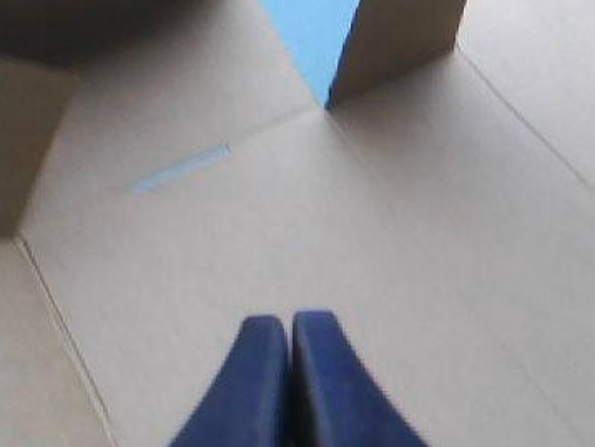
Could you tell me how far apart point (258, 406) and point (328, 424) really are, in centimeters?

0.8 cm

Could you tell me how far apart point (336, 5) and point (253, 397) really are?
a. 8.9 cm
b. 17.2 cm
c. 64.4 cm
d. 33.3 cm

c. 64.4 cm

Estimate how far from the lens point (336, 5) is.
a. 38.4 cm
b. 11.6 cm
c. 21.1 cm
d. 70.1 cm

d. 70.1 cm

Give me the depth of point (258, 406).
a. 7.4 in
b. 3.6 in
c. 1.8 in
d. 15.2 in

b. 3.6 in

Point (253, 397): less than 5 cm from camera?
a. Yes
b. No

b. No

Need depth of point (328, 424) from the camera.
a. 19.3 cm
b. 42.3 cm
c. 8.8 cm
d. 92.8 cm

c. 8.8 cm

